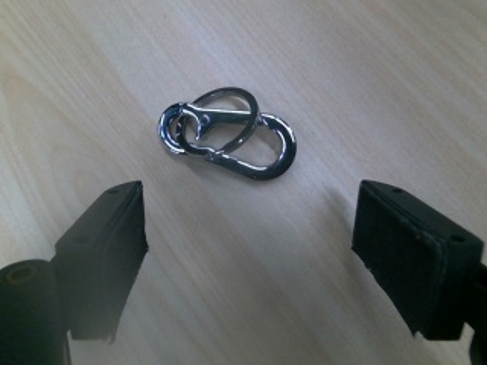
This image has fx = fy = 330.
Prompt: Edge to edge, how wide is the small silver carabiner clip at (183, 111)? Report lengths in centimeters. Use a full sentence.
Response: The real-world width of the small silver carabiner clip at (183, 111) is close to 2.9 centimeters.

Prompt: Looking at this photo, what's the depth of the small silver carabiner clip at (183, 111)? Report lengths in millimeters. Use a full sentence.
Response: Relative to the camera, the small silver carabiner clip at (183, 111) sits at a depth of 118 millimeters.

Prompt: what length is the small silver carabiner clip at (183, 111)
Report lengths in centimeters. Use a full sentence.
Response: The longest side of the small silver carabiner clip at (183, 111) is approximately 4.7 centimeters.

